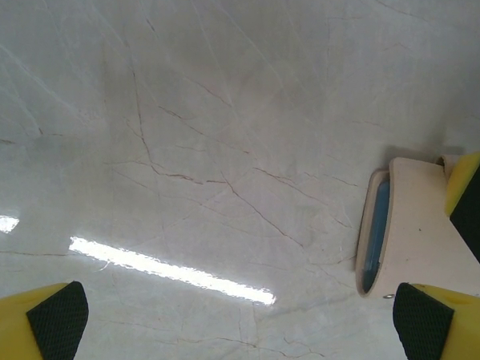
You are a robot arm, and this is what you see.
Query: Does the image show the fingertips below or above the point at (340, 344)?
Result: above
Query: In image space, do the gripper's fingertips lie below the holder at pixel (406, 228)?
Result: yes
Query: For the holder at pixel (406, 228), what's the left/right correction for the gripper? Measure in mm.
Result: right 94 mm
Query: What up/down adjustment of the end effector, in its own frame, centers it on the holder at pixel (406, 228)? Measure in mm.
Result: down 28 mm
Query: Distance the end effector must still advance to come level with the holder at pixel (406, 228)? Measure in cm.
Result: approx. 7.7 cm
